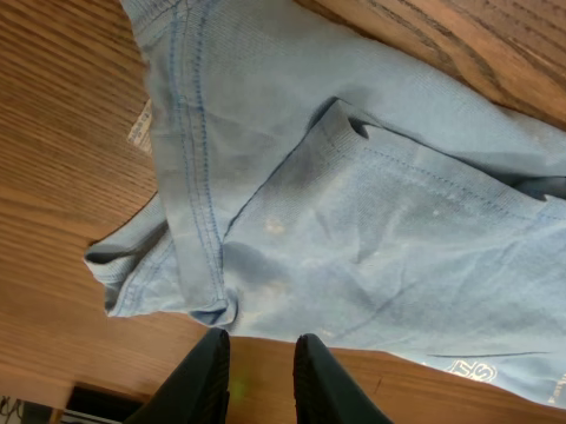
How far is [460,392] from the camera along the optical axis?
0.308 meters

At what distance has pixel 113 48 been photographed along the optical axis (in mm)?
142

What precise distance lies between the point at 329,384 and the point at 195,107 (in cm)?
11.8

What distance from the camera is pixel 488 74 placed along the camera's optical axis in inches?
5.79

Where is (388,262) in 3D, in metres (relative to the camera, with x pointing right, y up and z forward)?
(0.052, -0.025, 0.191)

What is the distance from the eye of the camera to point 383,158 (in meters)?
0.159

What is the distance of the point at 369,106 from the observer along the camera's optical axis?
0.496 ft

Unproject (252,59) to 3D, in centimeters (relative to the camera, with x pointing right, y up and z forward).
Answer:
(-1.1, 5.6, 13.9)

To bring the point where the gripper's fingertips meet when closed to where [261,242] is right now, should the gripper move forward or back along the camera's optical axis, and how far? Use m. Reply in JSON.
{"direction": "forward", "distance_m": 0.088}

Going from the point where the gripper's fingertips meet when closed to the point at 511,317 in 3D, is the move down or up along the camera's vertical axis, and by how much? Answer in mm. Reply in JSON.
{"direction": "down", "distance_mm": 23}

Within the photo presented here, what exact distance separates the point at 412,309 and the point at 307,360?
14.9cm

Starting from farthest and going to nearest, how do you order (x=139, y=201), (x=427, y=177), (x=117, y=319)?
(x=117, y=319)
(x=139, y=201)
(x=427, y=177)

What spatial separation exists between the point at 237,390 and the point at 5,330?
18.3 cm

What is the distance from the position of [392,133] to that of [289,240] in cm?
6.5

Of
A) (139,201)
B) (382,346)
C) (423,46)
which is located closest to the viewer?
(423,46)

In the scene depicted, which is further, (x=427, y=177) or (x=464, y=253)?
(x=464, y=253)

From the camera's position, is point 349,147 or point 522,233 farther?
point 522,233

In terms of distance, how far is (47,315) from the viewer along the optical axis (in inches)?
9.93

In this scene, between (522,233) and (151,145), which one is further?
(522,233)

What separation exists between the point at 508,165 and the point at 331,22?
0.321ft

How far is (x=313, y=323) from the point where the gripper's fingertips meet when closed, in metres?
0.129

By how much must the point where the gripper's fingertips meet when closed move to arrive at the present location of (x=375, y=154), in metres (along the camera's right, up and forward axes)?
(0.043, 0.057, 0.063)

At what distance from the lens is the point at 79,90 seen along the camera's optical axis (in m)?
0.152

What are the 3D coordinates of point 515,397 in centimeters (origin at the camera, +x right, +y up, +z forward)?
(18.5, -14.8, 31.1)

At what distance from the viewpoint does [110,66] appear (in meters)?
0.146

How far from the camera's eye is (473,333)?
218 millimetres

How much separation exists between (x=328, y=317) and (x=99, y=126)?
15.2 centimetres
